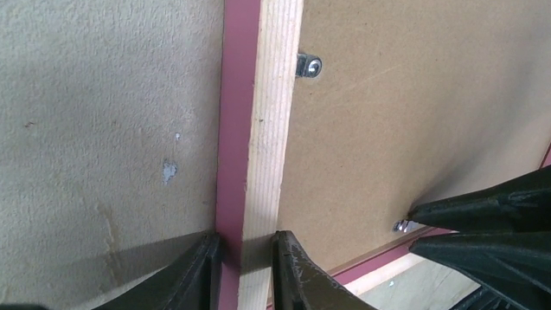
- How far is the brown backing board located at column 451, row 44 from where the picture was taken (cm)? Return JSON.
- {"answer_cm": 18.0}
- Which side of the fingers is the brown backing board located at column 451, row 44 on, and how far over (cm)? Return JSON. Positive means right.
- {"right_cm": 9.8}
